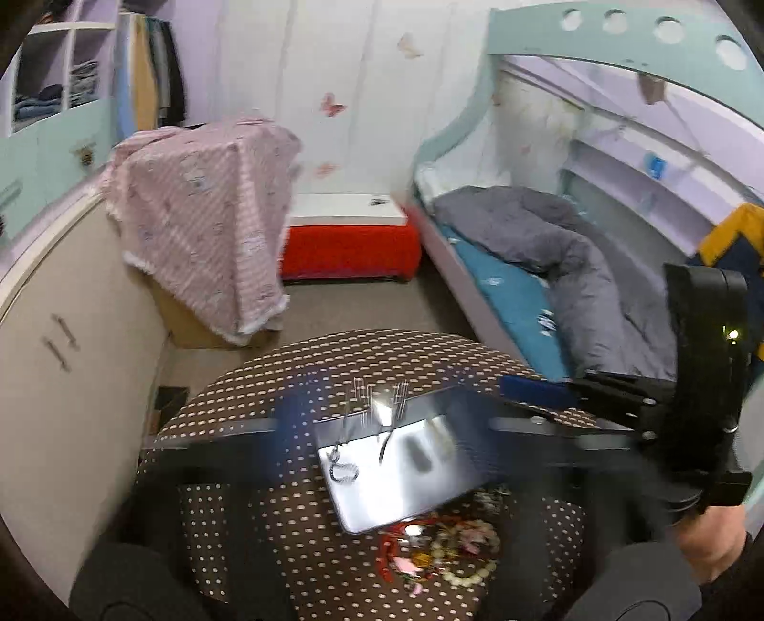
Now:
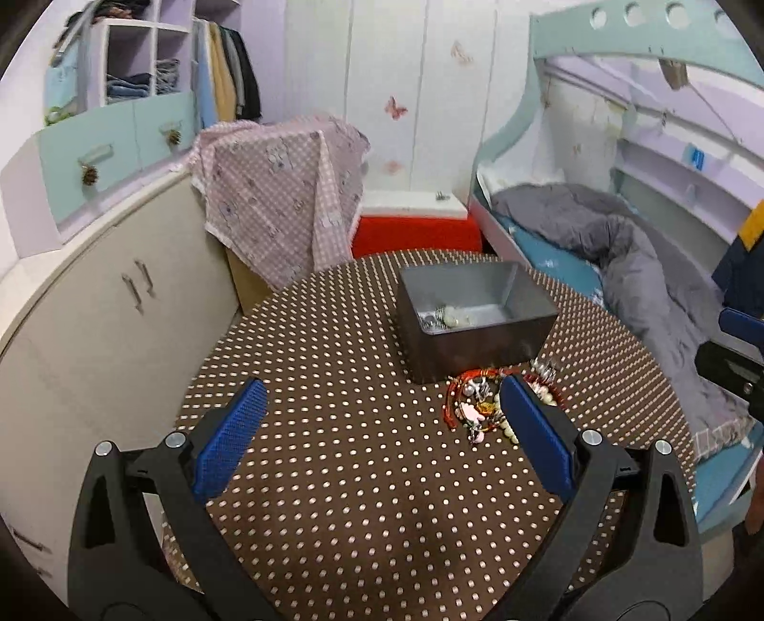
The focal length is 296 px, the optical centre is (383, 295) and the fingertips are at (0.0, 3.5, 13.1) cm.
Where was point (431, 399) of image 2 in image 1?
[364, 553]
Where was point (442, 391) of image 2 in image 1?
[375, 543]
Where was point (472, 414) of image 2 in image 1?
[409, 568]
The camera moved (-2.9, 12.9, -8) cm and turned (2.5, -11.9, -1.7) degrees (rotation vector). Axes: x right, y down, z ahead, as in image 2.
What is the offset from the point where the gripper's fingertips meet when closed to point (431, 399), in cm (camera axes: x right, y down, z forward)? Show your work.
In image 1: (364, 553)
Lens distortion: too large to triangulate
Depth by eye ≈ 24.4 cm
Right of the camera ≈ 4.2 cm
Down from the camera ≈ 9.1 cm
Offset = (right, down, depth) - fingertips = (4.2, 9.1, 24.4) - (0.0, 3.5, 13.1) = (4.2, 5.6, 11.3) cm
If I closed now, would that point be between the fingertips? no
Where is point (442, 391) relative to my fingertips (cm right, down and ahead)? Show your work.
In image 1: (375, 543)
Lens distortion: too large to triangulate
Depth by eye ≈ 25.1 cm
Right of the camera ≈ 5.3 cm
Down from the camera ≈ 8.6 cm
Offset = (right, down, depth) - fingertips = (5.3, 8.6, 25.1) - (0.0, 3.5, 13.1) = (5.3, 5.1, 12.0) cm
If I closed now, would that point be between the fingertips? no
